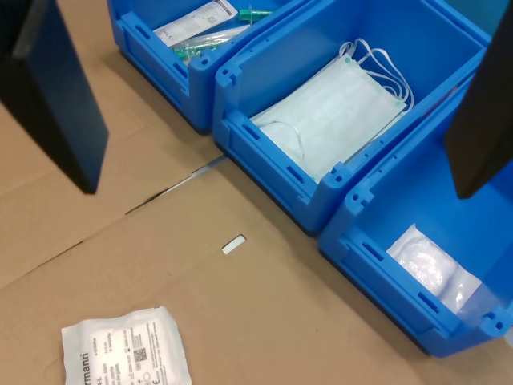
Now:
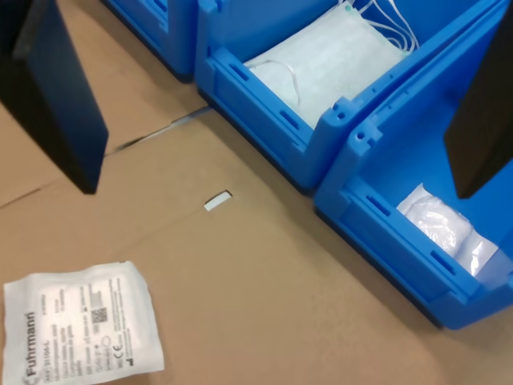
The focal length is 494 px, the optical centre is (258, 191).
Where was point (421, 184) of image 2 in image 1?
[413, 225]
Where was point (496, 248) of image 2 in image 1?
[479, 282]
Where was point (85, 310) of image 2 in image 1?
[128, 350]
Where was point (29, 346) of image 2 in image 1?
[85, 381]
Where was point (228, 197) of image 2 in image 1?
[242, 241]
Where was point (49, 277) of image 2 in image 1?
[98, 322]
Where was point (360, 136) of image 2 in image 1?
[354, 198]
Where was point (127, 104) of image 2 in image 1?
[153, 158]
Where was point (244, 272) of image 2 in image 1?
[257, 309]
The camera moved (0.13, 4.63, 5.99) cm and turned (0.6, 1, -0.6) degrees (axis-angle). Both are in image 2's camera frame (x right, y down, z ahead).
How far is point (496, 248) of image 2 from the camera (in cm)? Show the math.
In image 1: (479, 282)
Lens distortion: small
Corrected for the turn = (479, 282) rotated by (-0.6, -1, 0.6) degrees = (468, 289)
Disparity in y = 289 - 248 = 41 px
Pixels from centre = 289 - 191 = 98 px
Depth = (focal length * move down - pixels from centre * move ahead) / disparity = (494 * 4.63 - 98 * 5.99) / 41 = (2287.22 - 587.02) / 41 = 1700.2 / 41 = 41.5 cm
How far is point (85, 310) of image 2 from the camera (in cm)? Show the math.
In image 1: (128, 350)
Lens distortion: small
Corrected for the turn = (128, 350) rotated by (-0.6, -1, 0.6) degrees = (117, 355)
Disparity in y = 355 - 310 = 45 px
Pixels from centre = 355 - 191 = 164 px
Depth = (focal length * move down - pixels from centre * move ahead) / disparity = (494 * 4.63 - 164 * 5.99) / 45 = (2287.22 - 982.36) / 45 = 1304.86 / 45 = 29.0 cm
